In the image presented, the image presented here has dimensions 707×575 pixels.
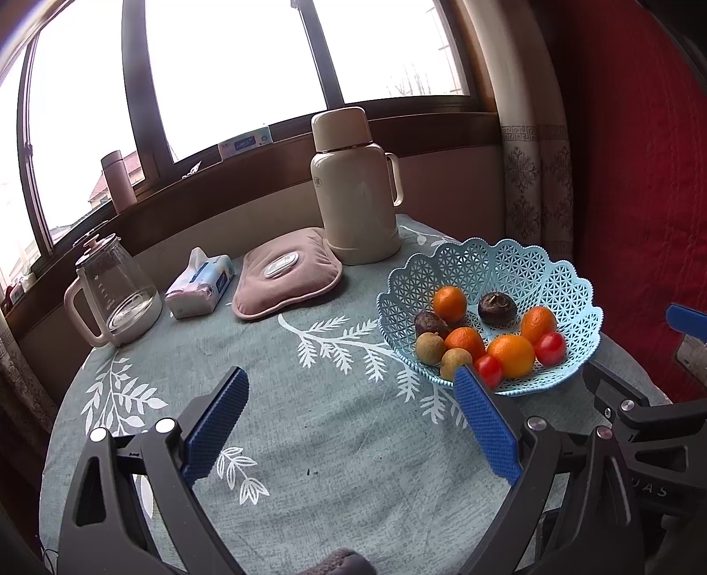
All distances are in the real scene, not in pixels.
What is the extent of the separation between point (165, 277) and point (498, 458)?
0.726 metres

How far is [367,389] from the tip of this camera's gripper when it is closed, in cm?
11.3

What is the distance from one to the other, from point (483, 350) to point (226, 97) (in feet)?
2.713

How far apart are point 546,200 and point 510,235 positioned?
201 millimetres

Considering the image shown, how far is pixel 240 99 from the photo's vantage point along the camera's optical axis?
575mm

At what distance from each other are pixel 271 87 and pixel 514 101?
2.349 feet

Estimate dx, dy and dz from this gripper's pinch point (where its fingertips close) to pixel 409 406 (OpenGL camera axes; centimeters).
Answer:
(4.9, -6.0, -7.7)

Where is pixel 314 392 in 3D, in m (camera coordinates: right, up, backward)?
(-0.034, -0.094, -0.241)

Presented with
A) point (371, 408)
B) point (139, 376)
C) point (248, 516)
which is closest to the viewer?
point (248, 516)

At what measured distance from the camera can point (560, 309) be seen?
0.217 m

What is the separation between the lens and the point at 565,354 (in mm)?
176

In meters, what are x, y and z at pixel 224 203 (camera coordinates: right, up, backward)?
(-0.292, 0.204, -0.559)

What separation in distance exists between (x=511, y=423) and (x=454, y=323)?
20.6 centimetres

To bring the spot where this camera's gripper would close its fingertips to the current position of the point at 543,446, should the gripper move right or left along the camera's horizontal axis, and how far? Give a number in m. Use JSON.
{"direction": "right", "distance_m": 0.055}

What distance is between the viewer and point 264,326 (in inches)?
13.26

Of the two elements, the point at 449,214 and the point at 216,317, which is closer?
the point at 216,317

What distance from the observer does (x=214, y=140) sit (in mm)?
606

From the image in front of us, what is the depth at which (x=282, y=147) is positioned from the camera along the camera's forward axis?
1.792ft

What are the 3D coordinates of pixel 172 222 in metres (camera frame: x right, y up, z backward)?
(-0.422, 0.164, -0.530)

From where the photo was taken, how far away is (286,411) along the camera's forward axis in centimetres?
22.9

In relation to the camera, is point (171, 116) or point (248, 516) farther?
point (171, 116)

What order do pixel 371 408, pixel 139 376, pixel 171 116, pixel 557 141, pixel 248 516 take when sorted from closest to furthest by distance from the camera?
pixel 248 516 < pixel 371 408 < pixel 139 376 < pixel 171 116 < pixel 557 141

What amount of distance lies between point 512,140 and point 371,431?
0.883 m

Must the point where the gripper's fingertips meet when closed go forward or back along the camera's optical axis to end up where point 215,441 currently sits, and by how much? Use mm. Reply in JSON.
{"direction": "back", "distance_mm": 55}

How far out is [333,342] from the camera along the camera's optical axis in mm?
290

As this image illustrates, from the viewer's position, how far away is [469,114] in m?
0.644

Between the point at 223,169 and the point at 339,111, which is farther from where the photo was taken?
the point at 223,169
